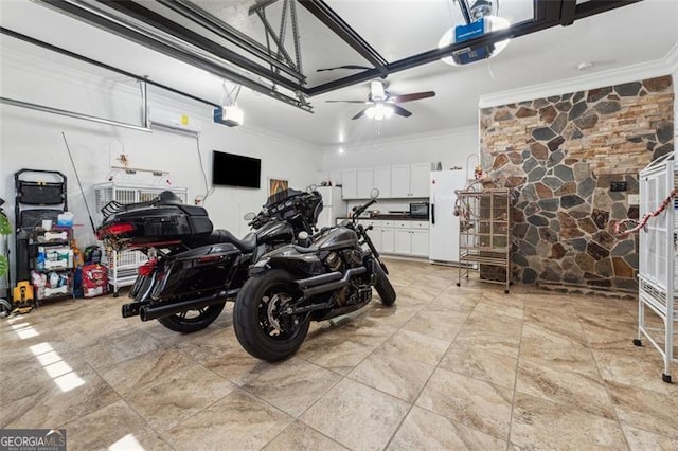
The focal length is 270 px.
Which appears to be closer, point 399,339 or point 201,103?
point 399,339

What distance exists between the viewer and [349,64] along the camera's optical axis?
10.0 ft

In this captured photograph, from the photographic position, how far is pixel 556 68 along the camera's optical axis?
3.34 m

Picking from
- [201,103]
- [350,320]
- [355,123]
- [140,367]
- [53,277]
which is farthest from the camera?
[355,123]

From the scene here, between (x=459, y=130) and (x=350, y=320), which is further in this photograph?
(x=459, y=130)

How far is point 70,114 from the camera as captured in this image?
10.5ft

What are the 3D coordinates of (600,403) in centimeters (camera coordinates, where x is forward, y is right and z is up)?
(145, 138, -94)

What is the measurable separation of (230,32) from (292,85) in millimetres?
687

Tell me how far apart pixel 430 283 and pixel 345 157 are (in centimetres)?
450

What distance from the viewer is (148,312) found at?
1779mm

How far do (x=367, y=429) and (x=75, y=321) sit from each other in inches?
117

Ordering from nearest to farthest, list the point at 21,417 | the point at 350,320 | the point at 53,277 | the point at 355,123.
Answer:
the point at 21,417
the point at 350,320
the point at 53,277
the point at 355,123

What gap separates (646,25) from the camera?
2.56 meters

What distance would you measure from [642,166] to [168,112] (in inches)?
259

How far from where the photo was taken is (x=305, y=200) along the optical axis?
246cm

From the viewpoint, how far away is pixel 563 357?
1.93 m

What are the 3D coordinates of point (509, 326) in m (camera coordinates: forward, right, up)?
(2.46, 1.52, -0.91)

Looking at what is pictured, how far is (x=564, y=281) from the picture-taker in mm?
3766

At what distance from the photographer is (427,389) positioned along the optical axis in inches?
61.9

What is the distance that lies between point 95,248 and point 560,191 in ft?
20.5

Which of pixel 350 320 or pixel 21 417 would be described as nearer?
pixel 21 417

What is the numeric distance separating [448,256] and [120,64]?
18.8 ft

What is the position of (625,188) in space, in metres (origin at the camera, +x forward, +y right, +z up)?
(3.46, 3.61, 0.46)
